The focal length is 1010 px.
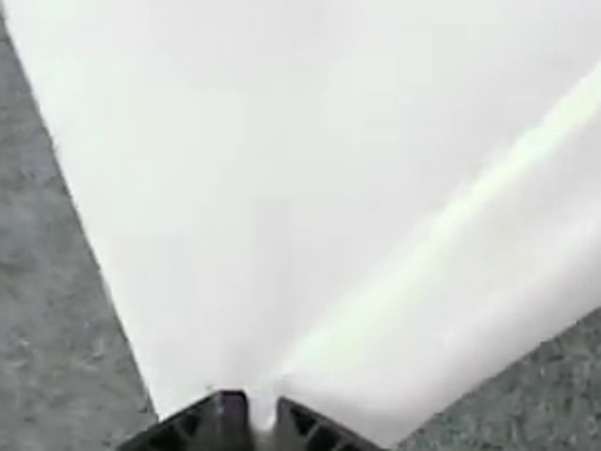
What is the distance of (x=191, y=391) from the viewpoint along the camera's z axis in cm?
16.0

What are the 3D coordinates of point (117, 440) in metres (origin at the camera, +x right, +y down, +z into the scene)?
(-0.031, 0.036, 0.168)

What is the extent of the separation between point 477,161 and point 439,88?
0.012 meters

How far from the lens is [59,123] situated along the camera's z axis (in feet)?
0.520

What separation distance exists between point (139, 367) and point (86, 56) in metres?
0.050

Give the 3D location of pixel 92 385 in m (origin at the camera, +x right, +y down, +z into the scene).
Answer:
(-0.034, 0.026, 0.167)

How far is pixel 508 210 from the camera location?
0.149 metres

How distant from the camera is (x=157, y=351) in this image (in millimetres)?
161

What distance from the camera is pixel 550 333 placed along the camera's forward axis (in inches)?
6.06

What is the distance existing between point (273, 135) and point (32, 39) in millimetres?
40

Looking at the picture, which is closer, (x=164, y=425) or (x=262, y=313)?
(x=164, y=425)

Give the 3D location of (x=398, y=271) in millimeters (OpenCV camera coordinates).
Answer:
(15, 7, 153)

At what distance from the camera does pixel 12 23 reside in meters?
0.156

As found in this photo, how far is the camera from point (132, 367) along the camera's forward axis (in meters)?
0.166

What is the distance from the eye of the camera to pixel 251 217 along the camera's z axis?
0.507 feet

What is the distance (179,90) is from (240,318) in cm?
3.6

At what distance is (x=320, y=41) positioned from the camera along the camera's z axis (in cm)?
15.4

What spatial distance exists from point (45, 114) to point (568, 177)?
0.080 meters

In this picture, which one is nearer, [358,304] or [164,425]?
[164,425]

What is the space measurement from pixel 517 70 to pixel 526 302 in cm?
3.4

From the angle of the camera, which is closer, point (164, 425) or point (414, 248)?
point (164, 425)
